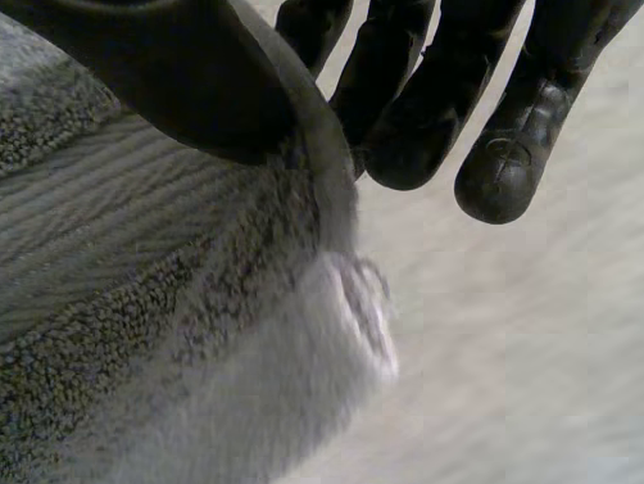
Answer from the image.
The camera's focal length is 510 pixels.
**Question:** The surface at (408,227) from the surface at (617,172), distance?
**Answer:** 0.224 m

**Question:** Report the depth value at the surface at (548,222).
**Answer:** 0.533 m

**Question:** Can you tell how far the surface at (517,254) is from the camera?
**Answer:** 0.544 m

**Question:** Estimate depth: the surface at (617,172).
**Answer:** 0.512 m

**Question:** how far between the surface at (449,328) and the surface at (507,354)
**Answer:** 0.070 m

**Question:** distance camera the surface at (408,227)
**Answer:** 0.563 m

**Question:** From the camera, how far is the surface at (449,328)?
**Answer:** 0.571 m

